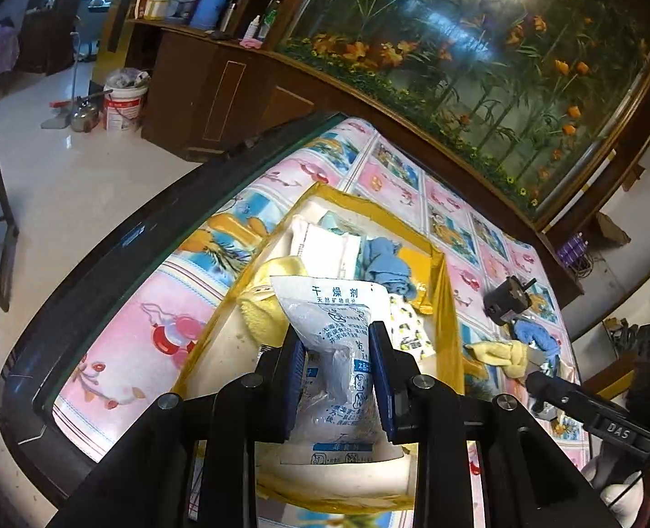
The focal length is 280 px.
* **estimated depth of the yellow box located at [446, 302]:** 10.7 in
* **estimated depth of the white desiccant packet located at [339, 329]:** 4.2 in
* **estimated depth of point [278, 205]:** 11.7 in
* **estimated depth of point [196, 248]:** 8.5 in
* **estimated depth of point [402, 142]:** 48.0 in
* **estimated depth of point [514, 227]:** 51.4 in
